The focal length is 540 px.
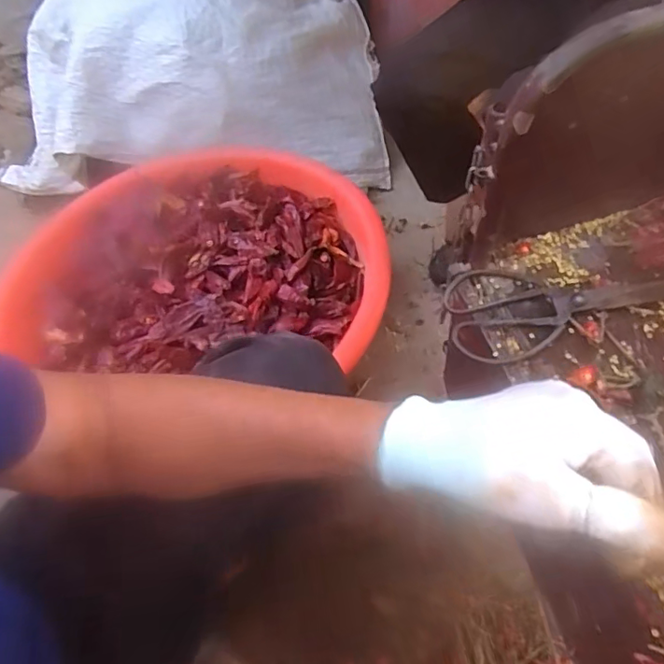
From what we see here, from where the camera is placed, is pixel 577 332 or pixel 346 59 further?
pixel 346 59

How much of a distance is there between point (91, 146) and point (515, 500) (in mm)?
1000

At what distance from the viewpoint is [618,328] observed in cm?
46.8

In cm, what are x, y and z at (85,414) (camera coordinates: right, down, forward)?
(-15.4, 5.0, 34.2)

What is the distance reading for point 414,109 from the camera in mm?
716

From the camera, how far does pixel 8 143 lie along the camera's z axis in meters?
1.29

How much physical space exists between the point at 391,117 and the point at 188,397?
54.1 centimetres

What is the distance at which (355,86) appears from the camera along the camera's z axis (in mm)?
1045

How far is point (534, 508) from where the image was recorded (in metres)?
0.27

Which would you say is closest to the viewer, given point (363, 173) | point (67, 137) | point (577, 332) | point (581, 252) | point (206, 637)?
point (577, 332)

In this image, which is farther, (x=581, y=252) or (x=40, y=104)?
(x=40, y=104)

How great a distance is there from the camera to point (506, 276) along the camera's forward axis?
500 mm

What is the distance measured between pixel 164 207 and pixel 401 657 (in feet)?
2.35

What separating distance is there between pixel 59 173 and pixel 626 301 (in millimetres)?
1175

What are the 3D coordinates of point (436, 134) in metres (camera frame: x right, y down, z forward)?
(0.150, -0.285, 0.745)

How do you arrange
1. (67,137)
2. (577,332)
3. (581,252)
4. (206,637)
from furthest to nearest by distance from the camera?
(67,137), (206,637), (581,252), (577,332)

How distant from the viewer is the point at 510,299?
487 millimetres

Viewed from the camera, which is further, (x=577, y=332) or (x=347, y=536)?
(x=347, y=536)

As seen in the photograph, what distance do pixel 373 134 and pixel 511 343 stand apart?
768 millimetres

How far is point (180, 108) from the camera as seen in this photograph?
3.208 feet

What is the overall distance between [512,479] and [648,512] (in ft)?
0.20

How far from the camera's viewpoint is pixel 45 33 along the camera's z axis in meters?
1.00

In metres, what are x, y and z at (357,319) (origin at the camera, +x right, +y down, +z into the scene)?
(0.035, -0.020, 0.738)
